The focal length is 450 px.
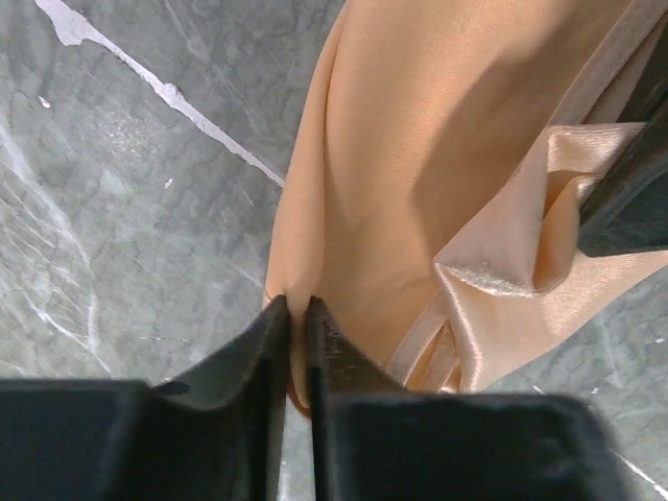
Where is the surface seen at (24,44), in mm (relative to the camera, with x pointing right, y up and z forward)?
(-92, 62, 130)

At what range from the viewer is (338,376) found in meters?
0.08

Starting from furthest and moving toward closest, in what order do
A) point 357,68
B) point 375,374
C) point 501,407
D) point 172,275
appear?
point 172,275 > point 357,68 > point 375,374 > point 501,407

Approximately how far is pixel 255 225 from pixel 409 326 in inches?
2.41

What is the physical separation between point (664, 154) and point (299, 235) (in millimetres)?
86

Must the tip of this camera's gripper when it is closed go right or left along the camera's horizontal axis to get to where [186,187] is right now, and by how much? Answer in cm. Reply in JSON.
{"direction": "left", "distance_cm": 3.7}

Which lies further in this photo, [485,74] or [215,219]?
[215,219]

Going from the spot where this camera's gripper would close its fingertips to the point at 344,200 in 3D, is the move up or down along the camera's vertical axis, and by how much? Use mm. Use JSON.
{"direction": "up", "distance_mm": 33}

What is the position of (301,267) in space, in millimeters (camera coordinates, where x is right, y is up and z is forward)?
(-10, -5, 133)

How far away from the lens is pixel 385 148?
0.13 m

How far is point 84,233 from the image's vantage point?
0.16 m

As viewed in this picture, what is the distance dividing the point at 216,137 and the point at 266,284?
4.9 cm

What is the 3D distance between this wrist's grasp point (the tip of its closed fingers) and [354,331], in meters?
0.02

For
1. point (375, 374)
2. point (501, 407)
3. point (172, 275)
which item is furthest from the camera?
point (172, 275)

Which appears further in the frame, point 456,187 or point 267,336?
point 456,187

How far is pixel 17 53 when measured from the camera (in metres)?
0.13

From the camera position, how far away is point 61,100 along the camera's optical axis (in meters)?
0.14

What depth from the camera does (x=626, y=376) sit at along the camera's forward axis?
168 mm

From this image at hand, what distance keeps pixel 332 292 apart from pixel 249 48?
0.252ft

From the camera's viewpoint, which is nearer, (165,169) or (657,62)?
(657,62)

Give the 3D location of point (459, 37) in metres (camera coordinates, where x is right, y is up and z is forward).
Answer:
(0.032, 0.055, 0.117)

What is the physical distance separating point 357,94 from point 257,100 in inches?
1.25

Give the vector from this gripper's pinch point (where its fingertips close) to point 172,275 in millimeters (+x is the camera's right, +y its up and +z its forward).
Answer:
(-47, 9, 14)

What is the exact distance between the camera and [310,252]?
0.13 metres

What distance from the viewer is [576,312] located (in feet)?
0.45

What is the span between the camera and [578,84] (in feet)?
0.39
